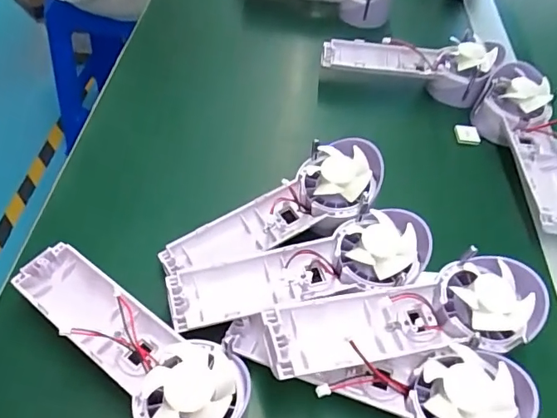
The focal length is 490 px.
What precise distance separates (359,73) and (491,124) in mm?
134

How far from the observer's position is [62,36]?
1100mm

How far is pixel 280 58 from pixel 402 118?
242 mm

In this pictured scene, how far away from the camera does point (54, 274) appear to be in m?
0.320

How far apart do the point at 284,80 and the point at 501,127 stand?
0.385 metres

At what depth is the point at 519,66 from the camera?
0.464 meters

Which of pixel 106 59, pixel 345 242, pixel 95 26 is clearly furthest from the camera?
pixel 106 59

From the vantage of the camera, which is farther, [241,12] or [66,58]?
[66,58]

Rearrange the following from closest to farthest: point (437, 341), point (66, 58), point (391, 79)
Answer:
point (437, 341), point (391, 79), point (66, 58)

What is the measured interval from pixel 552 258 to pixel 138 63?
829 millimetres

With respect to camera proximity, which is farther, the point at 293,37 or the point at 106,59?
the point at 106,59

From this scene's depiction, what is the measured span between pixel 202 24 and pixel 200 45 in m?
0.049

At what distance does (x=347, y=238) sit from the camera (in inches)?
13.56

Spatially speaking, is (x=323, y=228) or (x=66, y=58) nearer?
(x=323, y=228)

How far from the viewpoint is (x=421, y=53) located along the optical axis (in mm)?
506

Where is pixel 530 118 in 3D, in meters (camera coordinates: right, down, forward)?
(0.232, -0.083, 0.454)

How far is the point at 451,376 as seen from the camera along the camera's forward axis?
0.895ft

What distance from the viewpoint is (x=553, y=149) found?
1.415 ft

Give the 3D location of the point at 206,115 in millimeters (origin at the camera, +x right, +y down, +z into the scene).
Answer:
(-145, -187, 965)

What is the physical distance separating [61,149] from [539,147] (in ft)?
4.111

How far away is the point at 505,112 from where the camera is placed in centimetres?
45.3

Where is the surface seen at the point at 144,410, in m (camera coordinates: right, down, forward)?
(-0.073, 0.109, 0.260)

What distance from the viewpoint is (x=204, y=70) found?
0.863 meters
